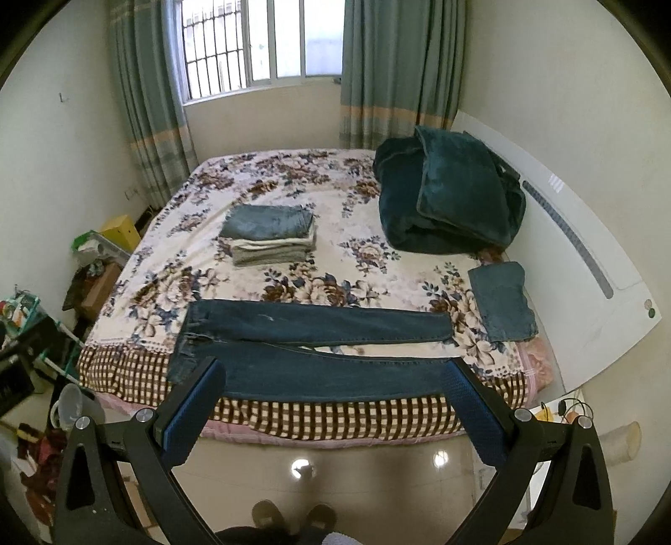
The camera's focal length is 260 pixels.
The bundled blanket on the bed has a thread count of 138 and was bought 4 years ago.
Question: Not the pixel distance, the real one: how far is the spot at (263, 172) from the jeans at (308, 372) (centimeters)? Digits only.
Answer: 142.8

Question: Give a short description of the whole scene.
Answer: A bedroom is seen from the foot of a bed with a floral sheet, where jeans are laid out beside a stack of folded clothes and a bundled dark teal blanket. A barred window with curtains is at the back, and two black gripper arms reach in from the bottom corners.

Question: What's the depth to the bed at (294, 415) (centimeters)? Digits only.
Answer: 60.9

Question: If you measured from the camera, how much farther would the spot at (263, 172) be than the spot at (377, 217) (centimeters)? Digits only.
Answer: 30.6

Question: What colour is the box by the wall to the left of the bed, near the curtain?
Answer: The box is yellow.

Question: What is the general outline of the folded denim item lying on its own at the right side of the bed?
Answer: Roughly rectangular

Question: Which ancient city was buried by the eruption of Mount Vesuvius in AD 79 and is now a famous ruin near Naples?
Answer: Pompeii

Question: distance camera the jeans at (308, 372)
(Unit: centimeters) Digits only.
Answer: 69.9

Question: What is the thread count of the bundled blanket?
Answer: 138

